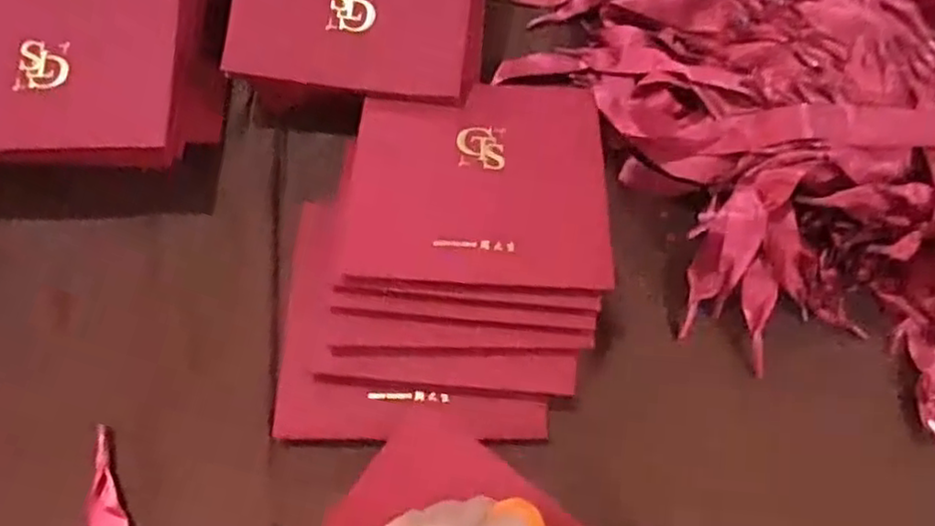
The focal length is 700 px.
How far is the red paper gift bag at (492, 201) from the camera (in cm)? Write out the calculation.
Endpoints: (344, 194), (606, 194)
True size ≈ 14.4 cm
Size in the image = 606 − 344 = 262 px
Distance from the camera = focal length × true size / size in the image = 700 × 14.4 / 262 = 38.5 cm
